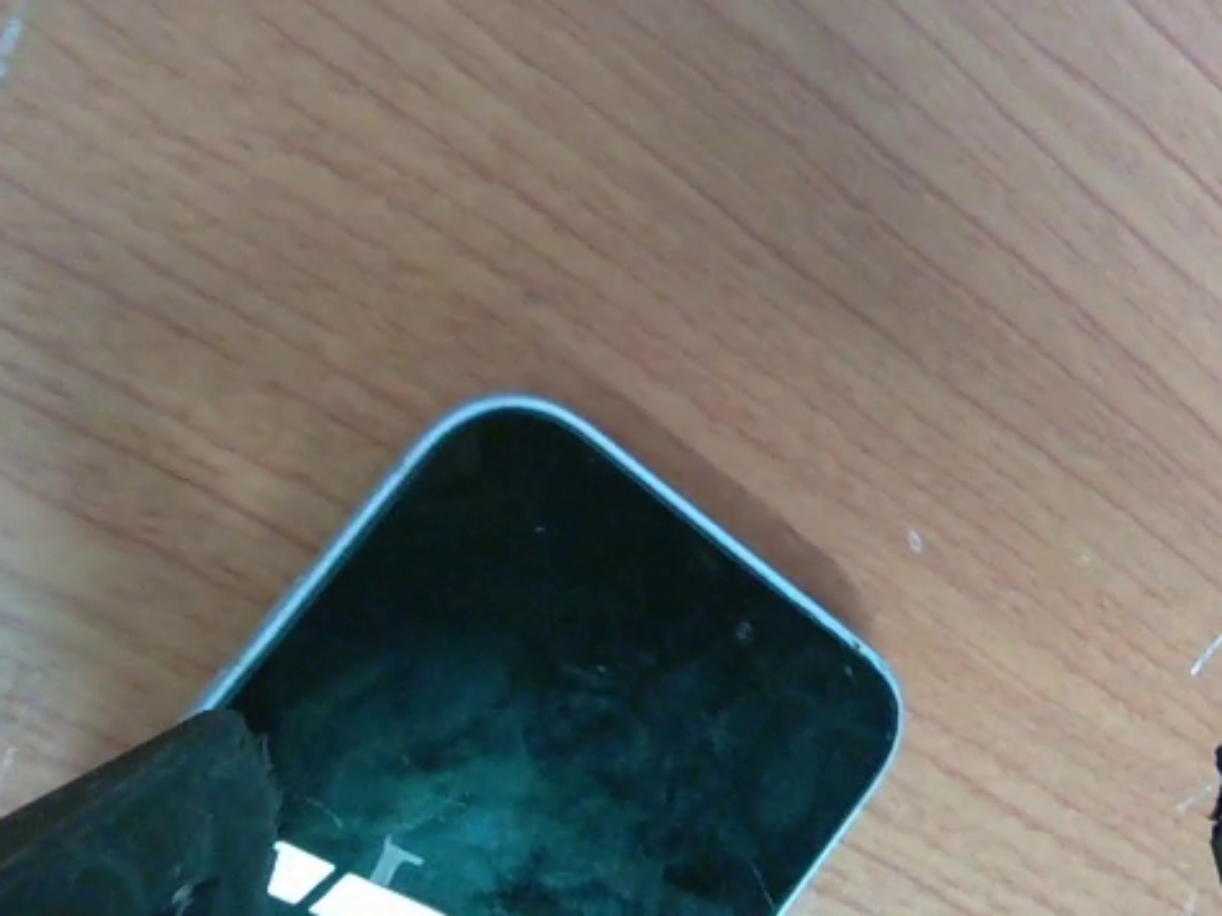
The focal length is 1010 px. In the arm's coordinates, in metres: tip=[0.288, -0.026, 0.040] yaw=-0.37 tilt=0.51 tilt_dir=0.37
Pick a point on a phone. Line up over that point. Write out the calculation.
Phone: at (574, 742)
Spot straight below the gripper: (656, 676)
Error right in the picture ≈ -0.010 m
Error up in the picture ≈ -0.007 m
Picture right, in the arm's axes = (cos(yaw), sin(yaw)) = (cos(-0.37), sin(-0.37)) = (0.932, -0.362)
Picture up, in the arm's axes = (-sin(yaw), cos(yaw)) = (0.362, 0.932)
Move = error right × picture right + error up × picture up = -0.010 × (0.932, -0.362) + (-0.007) × (0.362, 0.932) = (-0.012, -0.003) m
Goal = tip + move = (0.288, -0.026) + (-0.012, -0.003) = (0.276, -0.029) m
Distance to move = √((-0.012)² + (-0.003)²) = 0.012 m
Already lined up (within 0.02 m)? 0.012 < 0.02, so yes
